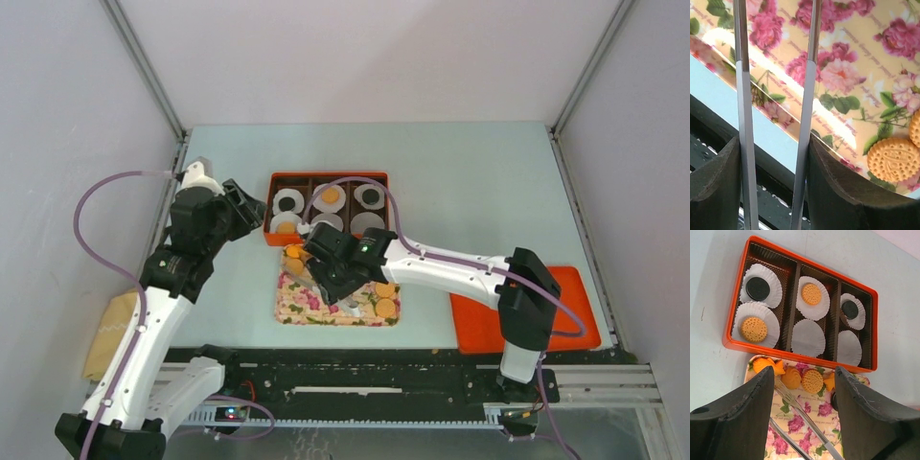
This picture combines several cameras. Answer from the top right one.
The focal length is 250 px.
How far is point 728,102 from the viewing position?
0.252m

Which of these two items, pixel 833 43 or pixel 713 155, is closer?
pixel 833 43

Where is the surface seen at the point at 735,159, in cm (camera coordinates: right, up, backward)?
(-3.1, -2.0, -10.9)

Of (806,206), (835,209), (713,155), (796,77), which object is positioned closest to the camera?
(835,209)

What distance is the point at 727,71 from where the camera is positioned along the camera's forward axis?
0.228 metres

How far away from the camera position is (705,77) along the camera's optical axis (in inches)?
9.54

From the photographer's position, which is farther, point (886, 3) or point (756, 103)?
point (756, 103)

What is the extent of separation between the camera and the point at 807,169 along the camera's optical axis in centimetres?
12.5

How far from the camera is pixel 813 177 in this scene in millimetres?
104

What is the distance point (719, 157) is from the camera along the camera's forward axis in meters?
0.107

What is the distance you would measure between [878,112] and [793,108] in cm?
7.8

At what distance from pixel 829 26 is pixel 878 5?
4.0 cm

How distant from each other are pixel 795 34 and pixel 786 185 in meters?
0.176

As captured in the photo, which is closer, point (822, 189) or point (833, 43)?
point (822, 189)

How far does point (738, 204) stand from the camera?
10.7 cm

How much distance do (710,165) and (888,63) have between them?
0.175 metres

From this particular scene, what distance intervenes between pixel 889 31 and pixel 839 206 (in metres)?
0.179

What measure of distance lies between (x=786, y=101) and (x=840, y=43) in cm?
7.2

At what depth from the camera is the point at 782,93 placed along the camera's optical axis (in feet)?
0.786

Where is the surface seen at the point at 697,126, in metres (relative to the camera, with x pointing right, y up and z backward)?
(-0.122, -0.013, -0.276)

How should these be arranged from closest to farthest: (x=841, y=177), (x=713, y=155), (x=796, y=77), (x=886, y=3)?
(x=841, y=177)
(x=886, y=3)
(x=796, y=77)
(x=713, y=155)

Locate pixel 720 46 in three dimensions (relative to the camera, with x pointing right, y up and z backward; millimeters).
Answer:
(-78, 63, -226)

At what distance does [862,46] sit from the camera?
8.45 inches
